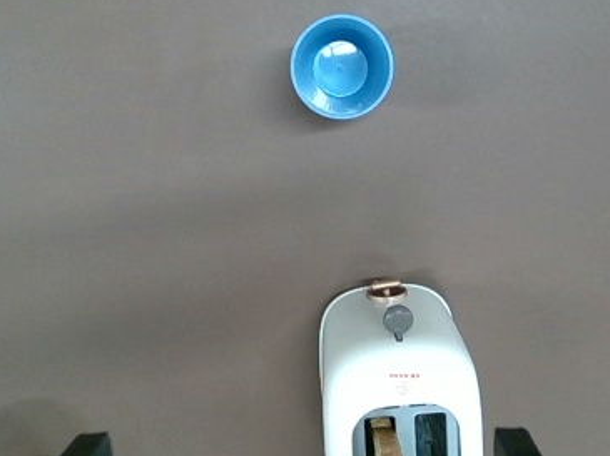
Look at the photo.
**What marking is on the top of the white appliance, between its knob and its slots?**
small red printed text

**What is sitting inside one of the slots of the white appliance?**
A brown piece that looks like bread is in the left slot.

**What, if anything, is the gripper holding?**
The gripper isn't holding anything.

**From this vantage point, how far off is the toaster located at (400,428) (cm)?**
approx. 55.9 centimeters

